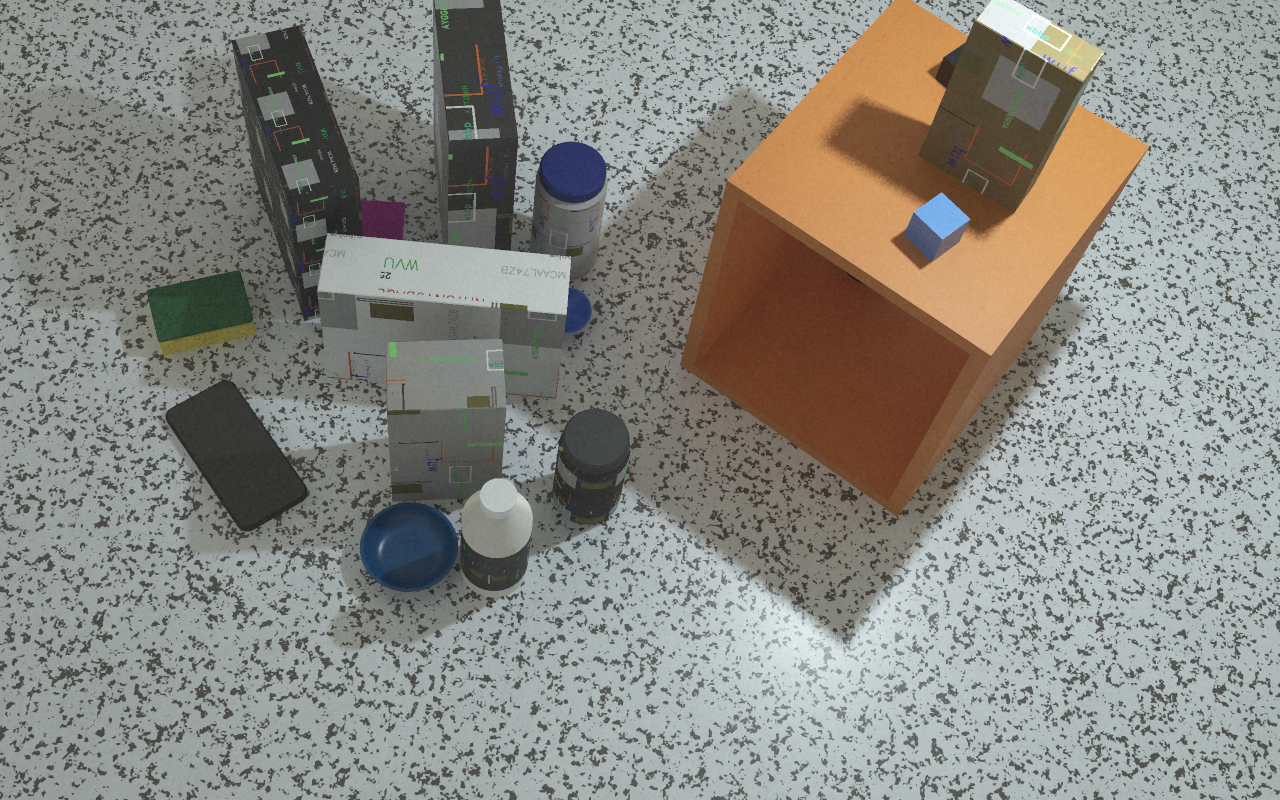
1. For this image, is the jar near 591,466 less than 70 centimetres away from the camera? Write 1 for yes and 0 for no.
0
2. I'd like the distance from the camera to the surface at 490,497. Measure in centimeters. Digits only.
132
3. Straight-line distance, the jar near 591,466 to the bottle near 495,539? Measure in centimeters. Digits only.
10
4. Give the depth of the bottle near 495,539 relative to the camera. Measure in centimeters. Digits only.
134
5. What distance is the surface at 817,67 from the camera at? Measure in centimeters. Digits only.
176
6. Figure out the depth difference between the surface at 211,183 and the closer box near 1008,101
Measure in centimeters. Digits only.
37
